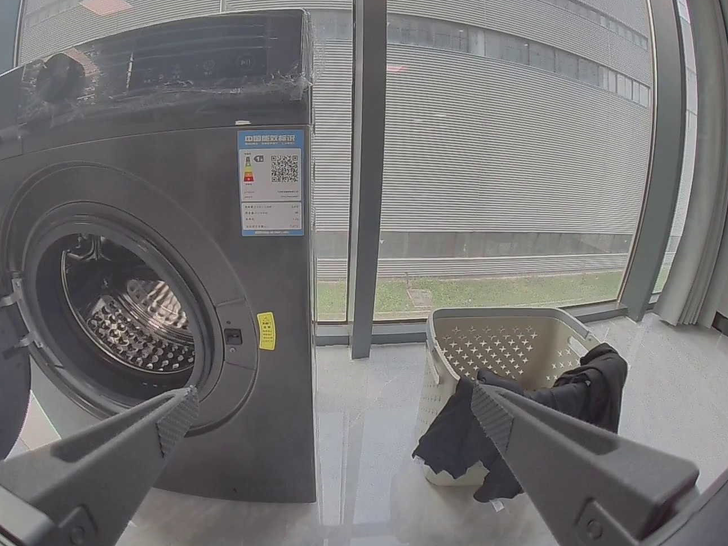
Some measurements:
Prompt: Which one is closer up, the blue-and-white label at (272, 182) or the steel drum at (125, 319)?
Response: Should be the blue-and-white label.

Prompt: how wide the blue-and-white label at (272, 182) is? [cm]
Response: Maybe 7 centimetres.

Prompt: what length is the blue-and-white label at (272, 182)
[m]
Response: 0.11 metres end to end.

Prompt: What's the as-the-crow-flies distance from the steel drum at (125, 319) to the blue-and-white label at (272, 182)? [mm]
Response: Looks like 400 millimetres.

